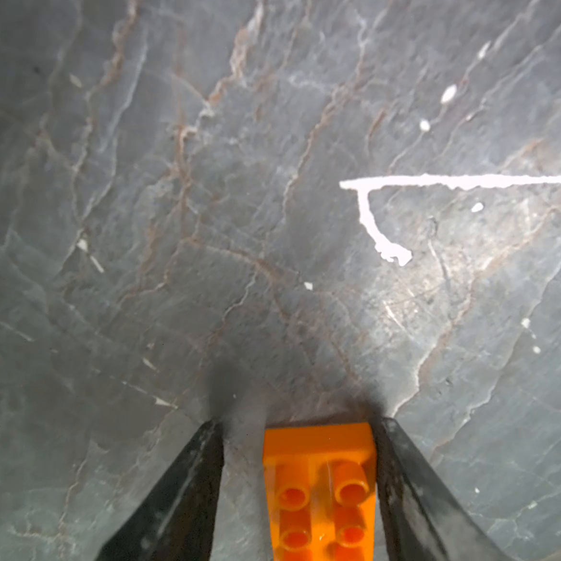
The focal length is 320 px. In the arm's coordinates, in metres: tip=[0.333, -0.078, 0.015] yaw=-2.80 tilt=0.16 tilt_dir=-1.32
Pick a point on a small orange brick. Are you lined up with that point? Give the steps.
Small orange brick: pixel (319, 488)
Where the gripper would land: (297, 442)
Error right in the picture ≈ 0.006 m
Error up in the picture ≈ -0.005 m
Picture right, in the arm's axes = (cos(yaw), sin(yaw)) = (cos(-2.80), sin(-2.80)) = (-0.942, -0.335)
Picture up, in the arm's axes = (-sin(yaw), cos(yaw)) = (0.335, -0.942)
Move = error right × picture right + error up × picture up = 0.006 × (-0.942, -0.335) + (-0.005) × (0.335, -0.942) = (-0.007, 0.003) m
New position = tip + move = (0.333, -0.078) + (-0.007, 0.003) = (0.326, -0.075) m
Distance to move = √((-0.007)² + 0.003²) = 0.008 m
Lined up (within 0.02 m)? 0.008 < 0.02, so yes
